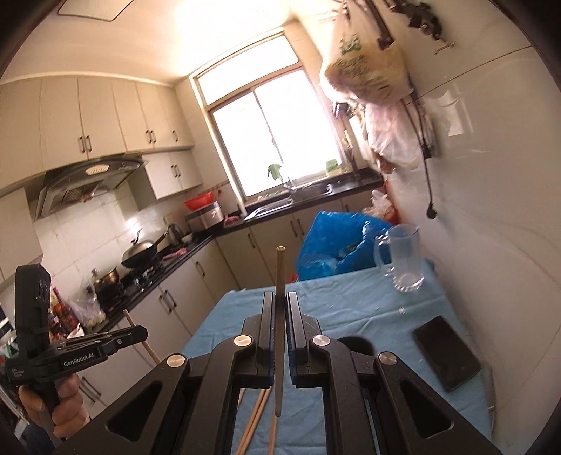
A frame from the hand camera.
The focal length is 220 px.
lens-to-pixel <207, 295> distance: 5.1 feet
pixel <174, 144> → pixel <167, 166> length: 0.8 feet
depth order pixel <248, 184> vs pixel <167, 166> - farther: pixel <248, 184>
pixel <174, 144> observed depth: 5.8 feet
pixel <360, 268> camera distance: 2.2 feet
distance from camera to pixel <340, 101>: 1.8 feet
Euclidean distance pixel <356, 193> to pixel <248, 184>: 4.1 feet
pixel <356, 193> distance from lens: 4.6 feet
